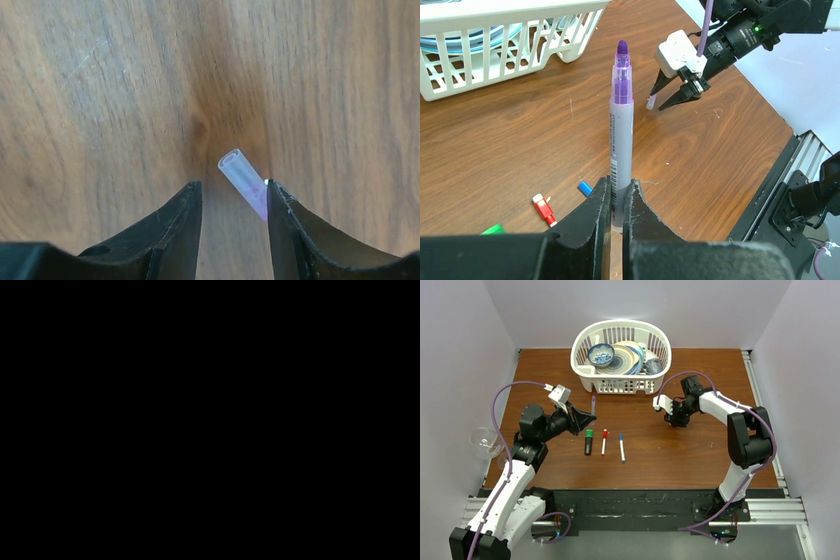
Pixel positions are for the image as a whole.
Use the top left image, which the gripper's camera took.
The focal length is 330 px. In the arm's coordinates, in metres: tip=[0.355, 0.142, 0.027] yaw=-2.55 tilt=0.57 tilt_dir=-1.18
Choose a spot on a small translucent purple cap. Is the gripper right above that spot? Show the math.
Small translucent purple cap: at (240, 172)
Where the gripper would land: (229, 175)
Gap right in the image ≈ 0.006 m
Gap up in the image ≈ 0.001 m
Image right, in the arm's axes = (cos(yaw), sin(yaw)) = (cos(-2.55), sin(-2.55)) = (-0.830, -0.558)
Image up, in the arm's axes = (-sin(yaw), cos(yaw)) = (0.558, -0.830)
Move = gap right × image right + gap up × image up = 0.006 × (-0.830, -0.558) + 0.001 × (0.558, -0.830) = (-0.004, -0.004) m
Target = tip + move = (0.355, 0.142) + (-0.004, -0.004) = (0.351, 0.138) m
Length of the move = √((-0.004)² + (-0.004)²) = 0.006 m
Lined up (within 0.02 m)? 0.006 < 0.02, so yes
